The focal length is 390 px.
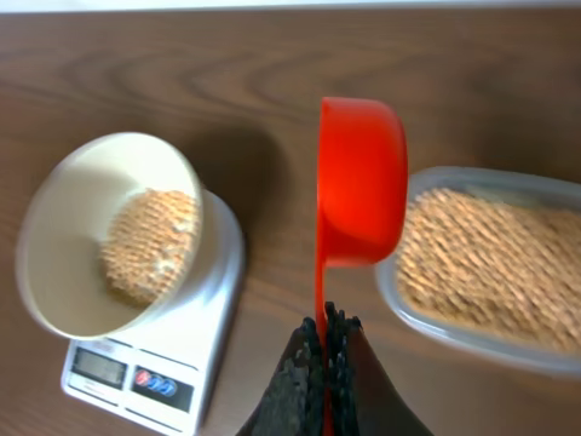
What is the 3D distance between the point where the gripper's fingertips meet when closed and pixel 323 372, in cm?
1.6

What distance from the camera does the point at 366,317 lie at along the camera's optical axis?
333mm

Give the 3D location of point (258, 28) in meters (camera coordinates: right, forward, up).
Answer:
(-0.037, 0.466, 0.224)

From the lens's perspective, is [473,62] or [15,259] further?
[15,259]

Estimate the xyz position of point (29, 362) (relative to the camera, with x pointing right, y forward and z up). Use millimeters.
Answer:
(-277, 434, -154)

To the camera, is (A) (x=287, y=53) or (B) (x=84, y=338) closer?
(B) (x=84, y=338)

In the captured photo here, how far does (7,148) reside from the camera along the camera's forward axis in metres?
0.548

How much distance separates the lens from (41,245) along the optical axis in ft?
1.160

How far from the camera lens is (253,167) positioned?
1.355ft

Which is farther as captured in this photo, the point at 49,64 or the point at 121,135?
the point at 49,64

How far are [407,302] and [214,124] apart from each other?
29.3cm

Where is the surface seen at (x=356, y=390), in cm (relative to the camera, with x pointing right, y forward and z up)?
(1.1, 6.5, -2.9)

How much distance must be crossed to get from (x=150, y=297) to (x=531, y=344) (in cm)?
30.3

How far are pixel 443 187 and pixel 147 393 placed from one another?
1.022 ft

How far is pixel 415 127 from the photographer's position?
0.367m

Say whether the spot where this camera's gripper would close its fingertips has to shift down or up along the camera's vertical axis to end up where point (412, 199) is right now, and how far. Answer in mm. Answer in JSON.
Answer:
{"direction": "up", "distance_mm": 48}

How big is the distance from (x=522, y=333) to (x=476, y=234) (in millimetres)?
73

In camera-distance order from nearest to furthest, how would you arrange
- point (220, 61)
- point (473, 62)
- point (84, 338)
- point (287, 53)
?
point (84, 338), point (473, 62), point (287, 53), point (220, 61)

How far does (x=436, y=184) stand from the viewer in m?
0.278

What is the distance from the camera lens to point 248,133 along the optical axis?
0.427 meters

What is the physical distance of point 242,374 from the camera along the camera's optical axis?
354 millimetres

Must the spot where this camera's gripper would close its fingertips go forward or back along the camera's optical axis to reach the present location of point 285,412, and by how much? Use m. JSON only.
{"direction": "back", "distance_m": 0.031}

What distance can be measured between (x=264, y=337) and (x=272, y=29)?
343 mm

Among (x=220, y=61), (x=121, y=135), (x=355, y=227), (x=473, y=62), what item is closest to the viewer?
(x=355, y=227)

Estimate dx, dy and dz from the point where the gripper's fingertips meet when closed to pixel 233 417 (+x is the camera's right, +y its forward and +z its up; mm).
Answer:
(-56, 252, -140)

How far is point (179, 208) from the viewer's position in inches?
14.69

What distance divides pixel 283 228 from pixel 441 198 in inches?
6.08
